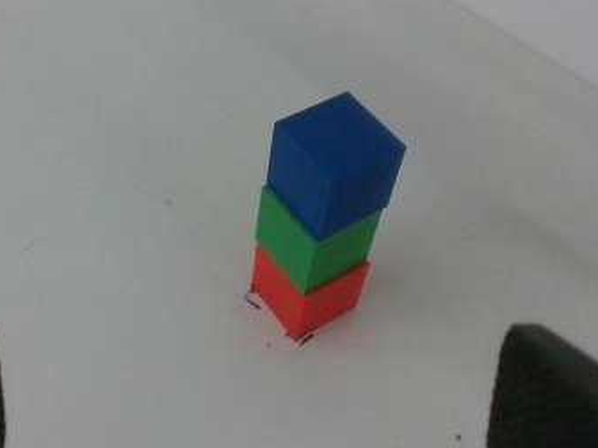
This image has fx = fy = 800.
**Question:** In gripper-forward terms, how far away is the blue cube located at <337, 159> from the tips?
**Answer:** 27.7 centimeters.

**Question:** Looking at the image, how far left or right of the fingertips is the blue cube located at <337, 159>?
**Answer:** Right: 5.9 centimeters.

